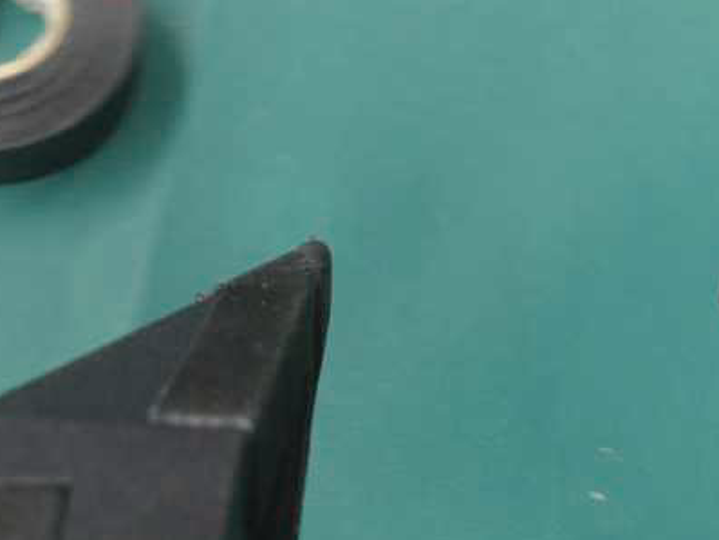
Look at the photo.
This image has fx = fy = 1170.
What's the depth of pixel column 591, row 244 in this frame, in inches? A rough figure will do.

11 inches

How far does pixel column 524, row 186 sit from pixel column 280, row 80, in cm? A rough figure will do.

6 centimetres

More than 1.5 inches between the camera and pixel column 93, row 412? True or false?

true

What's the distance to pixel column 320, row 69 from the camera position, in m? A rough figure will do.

0.28 metres

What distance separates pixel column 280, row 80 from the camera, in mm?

280 millimetres

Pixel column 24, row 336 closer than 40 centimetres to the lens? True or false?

true

